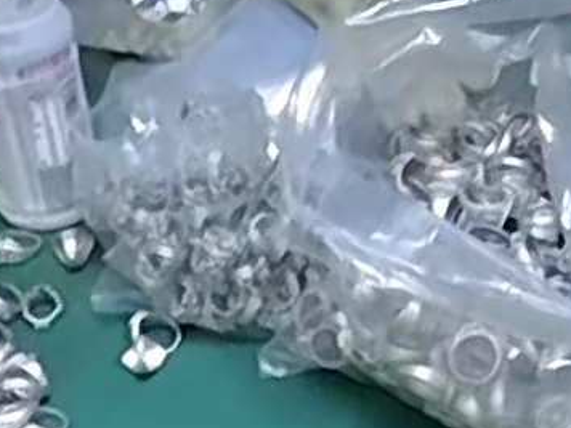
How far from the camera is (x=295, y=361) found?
25.52 inches

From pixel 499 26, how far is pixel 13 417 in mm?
319

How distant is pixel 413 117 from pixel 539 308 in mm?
364

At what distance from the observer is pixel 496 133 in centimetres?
67.9

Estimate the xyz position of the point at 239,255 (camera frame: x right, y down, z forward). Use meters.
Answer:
(-0.025, 0.023, 0.652)

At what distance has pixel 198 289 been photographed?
2.174 ft

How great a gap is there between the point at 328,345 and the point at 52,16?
247 millimetres

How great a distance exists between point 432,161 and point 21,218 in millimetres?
273

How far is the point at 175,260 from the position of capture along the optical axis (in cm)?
66.0

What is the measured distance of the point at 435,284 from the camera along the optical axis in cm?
51.4

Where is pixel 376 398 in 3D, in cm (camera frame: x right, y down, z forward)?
(4.9, 10.1, 63.7)

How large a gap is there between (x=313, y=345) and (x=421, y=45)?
6.79 inches

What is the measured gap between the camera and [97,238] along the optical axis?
71.4 centimetres

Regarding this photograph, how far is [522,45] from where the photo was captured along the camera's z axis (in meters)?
0.620

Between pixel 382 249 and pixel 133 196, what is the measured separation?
204 millimetres

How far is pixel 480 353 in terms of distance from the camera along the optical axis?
1.847 feet

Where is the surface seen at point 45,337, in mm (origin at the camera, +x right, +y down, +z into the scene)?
(-134, 70, 676)

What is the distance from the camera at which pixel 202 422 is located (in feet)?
2.106
